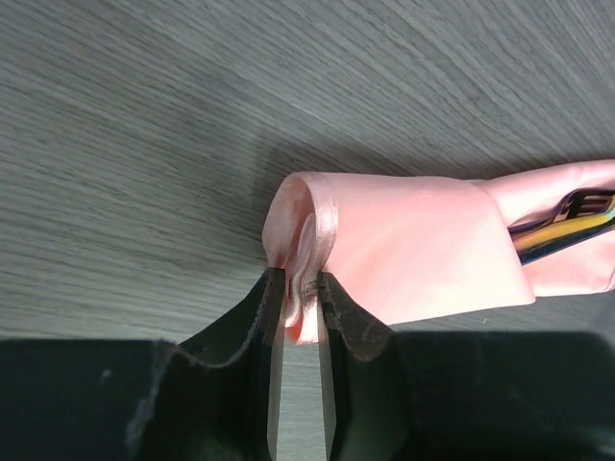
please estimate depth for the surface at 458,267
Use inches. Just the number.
7.1
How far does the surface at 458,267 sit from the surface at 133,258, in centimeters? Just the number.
14.3
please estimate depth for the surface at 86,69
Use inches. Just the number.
4.1
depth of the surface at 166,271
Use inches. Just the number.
5.6
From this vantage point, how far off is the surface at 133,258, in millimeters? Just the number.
134
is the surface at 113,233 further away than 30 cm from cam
No.
